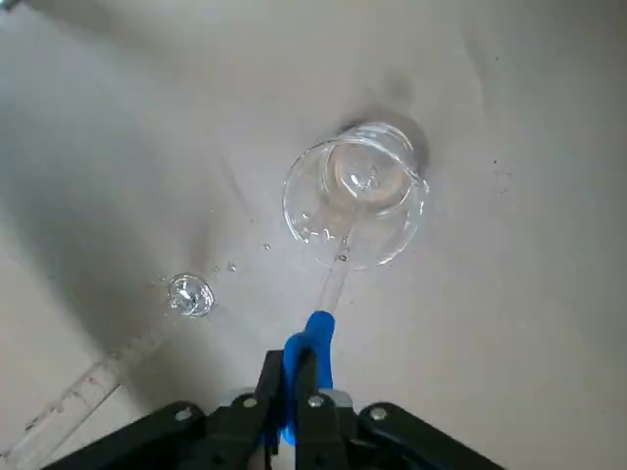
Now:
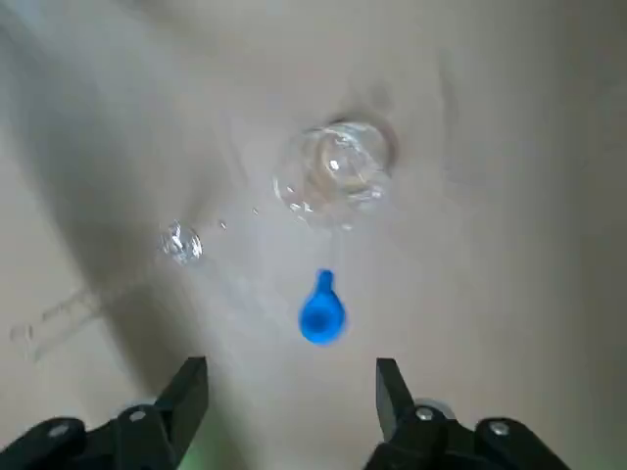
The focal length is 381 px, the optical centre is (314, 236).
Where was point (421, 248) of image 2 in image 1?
[473, 263]
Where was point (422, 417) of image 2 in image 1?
on the gripper
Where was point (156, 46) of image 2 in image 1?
[127, 77]
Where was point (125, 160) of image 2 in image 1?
[114, 211]
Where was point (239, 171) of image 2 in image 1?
[243, 205]
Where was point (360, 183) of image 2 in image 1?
[388, 197]
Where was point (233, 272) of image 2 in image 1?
[253, 320]
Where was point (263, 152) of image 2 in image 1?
[266, 178]
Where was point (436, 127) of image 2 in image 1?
[472, 115]
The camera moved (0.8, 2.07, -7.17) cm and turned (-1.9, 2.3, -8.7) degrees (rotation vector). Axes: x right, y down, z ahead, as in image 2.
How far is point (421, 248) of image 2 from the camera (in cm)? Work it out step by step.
Same point in image 1: (473, 263)
Lens distortion: small
Without the rotation = (473, 263) rotated by (1.9, -2.3, 8.7) degrees = (450, 272)
Shift in x = 450 - 421 = 29 px
Pixels from centre = 450 - 314 = 136 px
Depth = (focal length * move right - pixels from centre * move ahead) / shift = (381 * 0.8 - 136 * (-7.17)) / 29 = (304.8 - (-975.12)) / 29 = 1279.92 / 29 = 44.1 cm
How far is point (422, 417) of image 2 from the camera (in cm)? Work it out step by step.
Same point in image 1: it moves with the camera, so can't triangulate
Depth: about 9.9 cm
